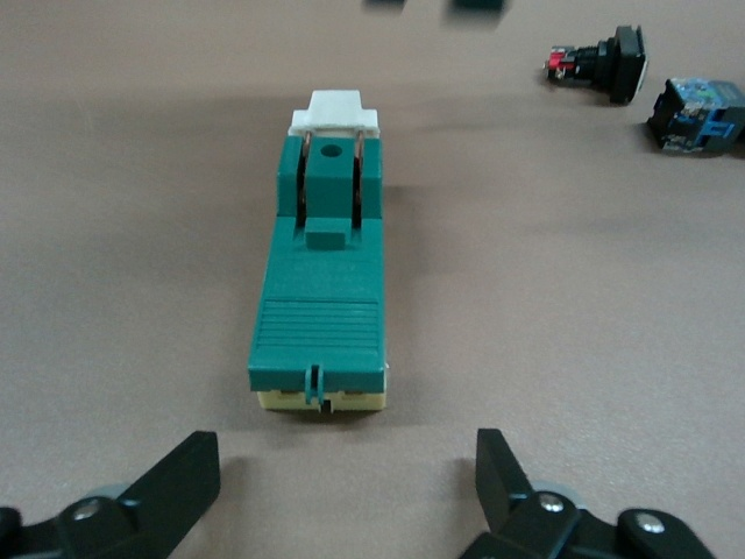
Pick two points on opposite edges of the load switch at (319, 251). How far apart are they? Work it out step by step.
Actual size ≈ 4.3 cm
Edges: (269, 251), (383, 251)
Apparent size = 383 - 269 = 114 px
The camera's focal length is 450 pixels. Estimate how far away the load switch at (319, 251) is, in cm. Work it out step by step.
Depth = focal length × actual size / apparent size = 450 × 4.3 / 114 = 17.0 cm
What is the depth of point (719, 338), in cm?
18.8
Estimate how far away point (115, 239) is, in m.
0.212
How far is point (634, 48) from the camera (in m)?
0.295
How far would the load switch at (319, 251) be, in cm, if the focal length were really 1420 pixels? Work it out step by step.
Depth = focal length × actual size / apparent size = 1420 × 4.3 / 114 = 53.6 cm
